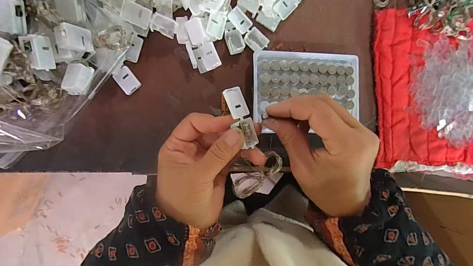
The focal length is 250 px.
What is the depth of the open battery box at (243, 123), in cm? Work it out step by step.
Endpoints: (229, 88), (249, 148)
Real size ≈ 5.8 cm
Apparent size = √((249 - 229)² + (148 - 88)²) = 63 px
Distance = focal length · real size / apparent size = 250 · 5.8 / 63 = 23.0 cm
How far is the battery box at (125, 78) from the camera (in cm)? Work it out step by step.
Endpoints: (120, 68), (137, 89)
Real size ≈ 3.0 cm
Apparent size = √((137 - 120)² + (89 - 68)²) = 27 px
Distance = focal length · real size / apparent size = 250 · 3.0 / 27 = 27.8 cm
